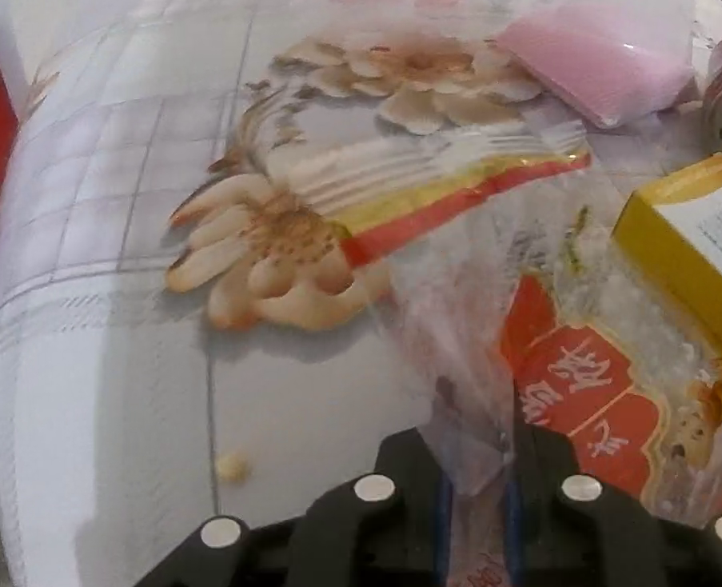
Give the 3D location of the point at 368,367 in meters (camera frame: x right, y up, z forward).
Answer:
(0.002, -0.019, 0.127)

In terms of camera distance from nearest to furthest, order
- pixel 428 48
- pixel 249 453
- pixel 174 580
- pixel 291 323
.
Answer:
pixel 174 580 → pixel 249 453 → pixel 291 323 → pixel 428 48

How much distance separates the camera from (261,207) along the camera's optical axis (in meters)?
0.158

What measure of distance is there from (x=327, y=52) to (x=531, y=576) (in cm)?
22.9

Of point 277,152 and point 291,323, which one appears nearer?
point 291,323

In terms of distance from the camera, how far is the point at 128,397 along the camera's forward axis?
0.391 feet

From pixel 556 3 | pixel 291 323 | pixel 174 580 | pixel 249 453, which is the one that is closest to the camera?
pixel 174 580

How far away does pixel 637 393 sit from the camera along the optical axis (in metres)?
0.115

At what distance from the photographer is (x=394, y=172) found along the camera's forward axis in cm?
17.0

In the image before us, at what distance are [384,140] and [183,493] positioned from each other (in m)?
0.139

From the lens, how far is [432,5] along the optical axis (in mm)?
264

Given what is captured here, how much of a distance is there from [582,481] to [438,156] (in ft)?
0.437

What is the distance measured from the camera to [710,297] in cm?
11.8

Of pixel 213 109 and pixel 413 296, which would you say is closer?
pixel 413 296

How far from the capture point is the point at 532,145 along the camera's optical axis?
7.19 inches

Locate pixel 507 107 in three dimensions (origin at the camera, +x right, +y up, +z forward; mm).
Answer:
(62, 83, 199)

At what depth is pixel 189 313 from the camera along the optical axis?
134 mm

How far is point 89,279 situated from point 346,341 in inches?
3.37

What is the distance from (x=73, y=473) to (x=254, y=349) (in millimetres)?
62

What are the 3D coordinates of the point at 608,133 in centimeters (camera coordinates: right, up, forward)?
(11.0, 7.4, 19.3)

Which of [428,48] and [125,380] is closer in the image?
[125,380]

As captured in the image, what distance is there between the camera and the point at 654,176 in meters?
0.177

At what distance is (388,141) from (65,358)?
136mm
